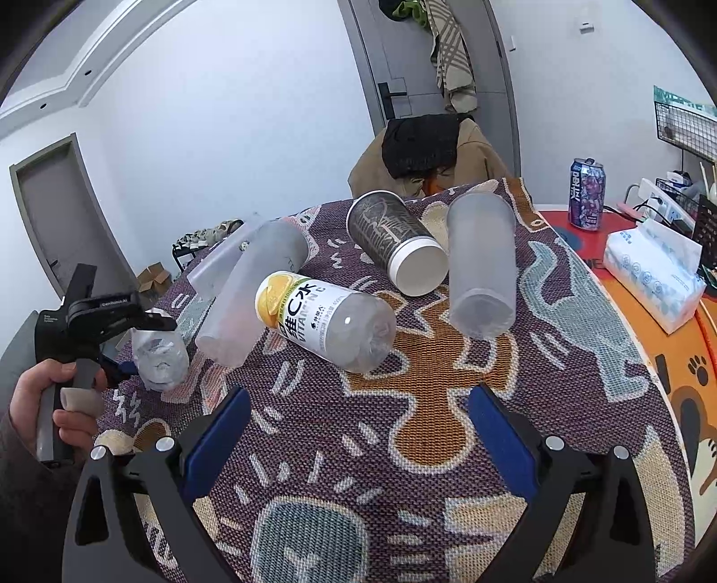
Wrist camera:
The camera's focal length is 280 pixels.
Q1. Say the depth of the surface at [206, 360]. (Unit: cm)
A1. 28.3 cm

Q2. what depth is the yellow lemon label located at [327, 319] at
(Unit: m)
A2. 0.201 m

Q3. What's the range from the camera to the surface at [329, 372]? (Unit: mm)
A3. 235 mm

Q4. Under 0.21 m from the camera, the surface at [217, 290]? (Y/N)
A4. N

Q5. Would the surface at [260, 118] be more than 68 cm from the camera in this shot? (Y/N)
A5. Y

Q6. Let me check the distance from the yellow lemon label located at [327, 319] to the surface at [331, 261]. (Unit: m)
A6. 0.211 m

